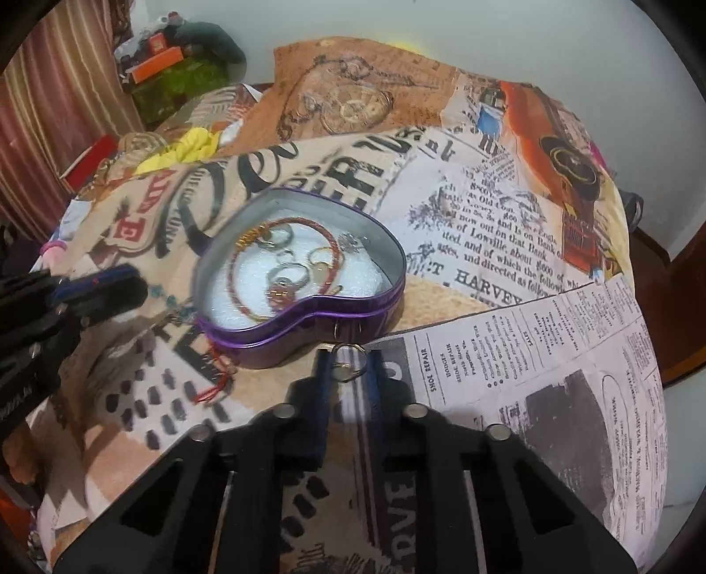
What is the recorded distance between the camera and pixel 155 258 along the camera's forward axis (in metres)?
0.19

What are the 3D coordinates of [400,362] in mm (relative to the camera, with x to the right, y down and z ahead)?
(28, 34, 128)

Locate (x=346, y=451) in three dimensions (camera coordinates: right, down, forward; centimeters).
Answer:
(0.1, 6.8, 10.3)

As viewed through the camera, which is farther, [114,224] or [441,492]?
[114,224]

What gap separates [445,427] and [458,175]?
0.20 metres

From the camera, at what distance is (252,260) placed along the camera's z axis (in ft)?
0.45

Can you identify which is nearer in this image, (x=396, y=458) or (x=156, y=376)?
(x=396, y=458)

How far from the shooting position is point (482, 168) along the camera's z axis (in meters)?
0.25

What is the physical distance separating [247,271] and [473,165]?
10.19 inches

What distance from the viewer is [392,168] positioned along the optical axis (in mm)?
198

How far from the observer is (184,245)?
0.619 ft

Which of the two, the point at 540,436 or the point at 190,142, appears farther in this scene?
the point at 190,142

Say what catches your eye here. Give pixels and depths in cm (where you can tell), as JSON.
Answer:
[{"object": "newsprint-patterned cloth", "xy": [507, 246], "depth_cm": 16.5}, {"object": "thin gold-toned ring", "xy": [349, 364]}, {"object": "purple heart-shaped tin", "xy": [304, 317], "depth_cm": 11.0}, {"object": "red cord bracelet", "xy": [282, 265]}]

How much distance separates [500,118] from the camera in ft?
1.27

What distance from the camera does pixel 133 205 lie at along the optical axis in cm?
21.5

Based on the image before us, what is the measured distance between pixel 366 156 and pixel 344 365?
6.58 inches

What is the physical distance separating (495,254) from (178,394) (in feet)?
0.68

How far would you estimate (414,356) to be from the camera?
0.13 metres
